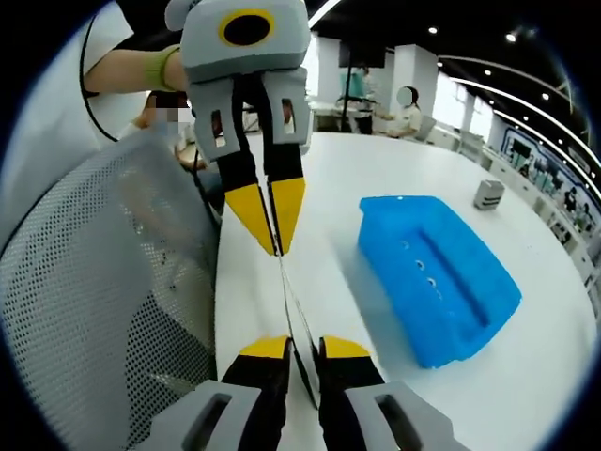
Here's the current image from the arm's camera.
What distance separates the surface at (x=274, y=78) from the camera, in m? 0.10 m
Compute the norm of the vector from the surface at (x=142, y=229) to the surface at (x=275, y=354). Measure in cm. 14 cm
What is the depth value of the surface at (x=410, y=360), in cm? 12 cm
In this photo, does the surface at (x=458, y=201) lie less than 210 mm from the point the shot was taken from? no
